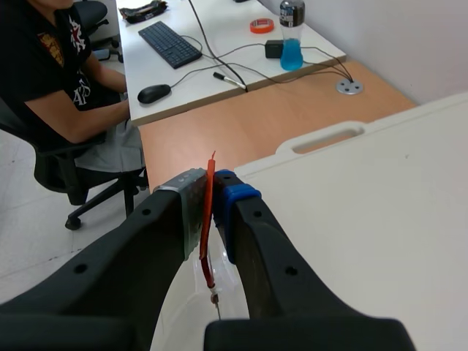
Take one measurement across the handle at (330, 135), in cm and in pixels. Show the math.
True size ≈ 13.1 cm
Opposite edges: (276, 153), (365, 124)
Size in the image = √((365 − 276)² + (153 − 124)²) = 94 px
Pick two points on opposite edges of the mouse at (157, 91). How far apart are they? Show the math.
True size ≈ 10.5 cm
Opposite edges: (137, 98), (171, 87)
Size in the image = √((171 − 137)² + (98 − 87)²) = 36 px
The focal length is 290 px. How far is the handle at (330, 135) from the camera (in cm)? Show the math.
Distance = focal length × true size / size in the image = 290 × 13.1 / 94 = 40.4 cm
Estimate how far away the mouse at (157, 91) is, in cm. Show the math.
Distance = focal length × true size / size in the image = 290 × 10.5 / 36 = 84.6 cm
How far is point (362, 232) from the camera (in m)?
0.29
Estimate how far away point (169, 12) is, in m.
1.32
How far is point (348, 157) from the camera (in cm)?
35.6
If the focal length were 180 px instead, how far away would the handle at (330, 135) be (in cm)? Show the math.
Distance = focal length × true size / size in the image = 180 × 13.1 / 94 = 25.1 cm
